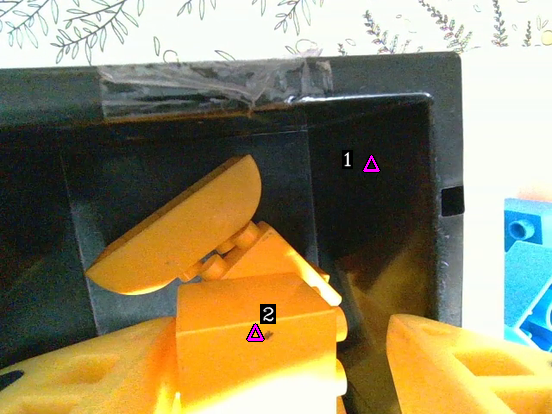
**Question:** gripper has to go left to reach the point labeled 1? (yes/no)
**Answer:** no

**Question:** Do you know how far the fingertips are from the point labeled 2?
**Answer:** The point labeled 2 sits 0.6 inches from the gripper's fingertips.

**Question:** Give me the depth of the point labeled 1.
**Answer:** The estimated depth of the point labeled 1 from the camera is 4.3 inches.

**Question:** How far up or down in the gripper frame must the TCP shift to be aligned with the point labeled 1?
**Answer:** The vertical component of the point labeled 1's offset from the gripper axis, in the wrist image, is 1.5 inches up.

